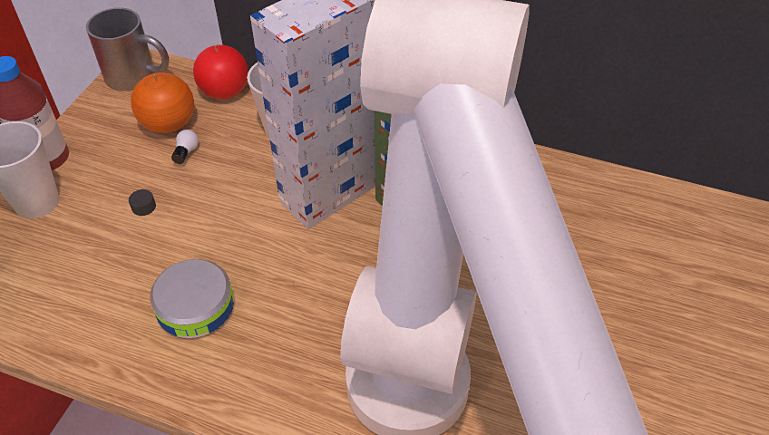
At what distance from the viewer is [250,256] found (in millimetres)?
904

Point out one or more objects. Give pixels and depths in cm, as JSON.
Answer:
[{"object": "cap", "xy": [141, 202], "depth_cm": 93.5}, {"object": "can", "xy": [192, 298], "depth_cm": 82.3}]

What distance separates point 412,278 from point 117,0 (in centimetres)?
231.2

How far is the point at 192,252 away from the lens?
907 millimetres

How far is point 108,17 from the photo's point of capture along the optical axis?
107.4cm

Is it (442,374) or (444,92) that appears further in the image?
(442,374)

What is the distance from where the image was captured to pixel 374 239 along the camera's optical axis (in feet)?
3.02

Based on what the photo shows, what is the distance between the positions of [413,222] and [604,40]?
692 mm

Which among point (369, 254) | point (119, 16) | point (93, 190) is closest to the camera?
point (369, 254)

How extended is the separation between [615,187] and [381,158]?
0.996 ft

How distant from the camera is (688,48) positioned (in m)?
1.13

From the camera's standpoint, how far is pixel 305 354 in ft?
2.69

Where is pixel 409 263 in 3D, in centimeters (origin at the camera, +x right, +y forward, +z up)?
(2.0, 63.0, -3.7)

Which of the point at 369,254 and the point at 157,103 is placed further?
the point at 157,103

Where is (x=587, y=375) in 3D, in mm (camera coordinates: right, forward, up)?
(126, 485, -98)

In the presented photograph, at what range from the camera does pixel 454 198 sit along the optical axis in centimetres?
53.1

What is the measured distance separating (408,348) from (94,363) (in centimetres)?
35.6

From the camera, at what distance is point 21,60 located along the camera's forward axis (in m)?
1.25
